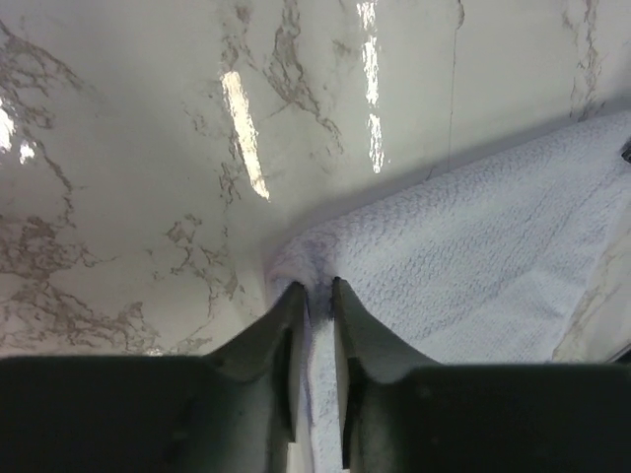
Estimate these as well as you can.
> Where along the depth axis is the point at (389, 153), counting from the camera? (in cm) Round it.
16
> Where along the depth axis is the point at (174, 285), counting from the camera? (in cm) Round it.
14
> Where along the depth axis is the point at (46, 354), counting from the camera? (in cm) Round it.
13
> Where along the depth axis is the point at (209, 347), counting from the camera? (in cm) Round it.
16
